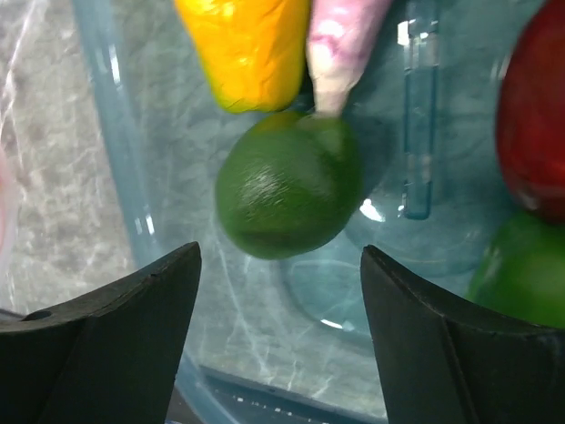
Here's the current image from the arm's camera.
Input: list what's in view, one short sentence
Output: Two black gripper fingers, a clear blue container, two green toy-like vegetables, and a yellow, a red and a pinkish-white one on a speckled surface.
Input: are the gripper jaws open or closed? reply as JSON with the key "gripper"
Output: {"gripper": "open"}
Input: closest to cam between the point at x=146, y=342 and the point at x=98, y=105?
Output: Looks like the point at x=146, y=342.
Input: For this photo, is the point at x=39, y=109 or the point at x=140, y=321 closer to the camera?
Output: The point at x=140, y=321 is nearer the lens.
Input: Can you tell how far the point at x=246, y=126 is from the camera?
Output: The point at x=246, y=126 sits about 22.0 cm away.
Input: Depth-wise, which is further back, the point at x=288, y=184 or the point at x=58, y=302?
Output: The point at x=58, y=302, I'd say.
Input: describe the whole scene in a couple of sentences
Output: A black two-fingered gripper is held over a see-through blue plastic container with glossy toy-like vegetables in it. A green one sits just beyond the fingers, with yellow, pinkish-white, red and another green one around it. The container rests on a speckled grey surface.
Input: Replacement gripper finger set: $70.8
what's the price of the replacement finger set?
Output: The replacement gripper finger set costs $70.8.
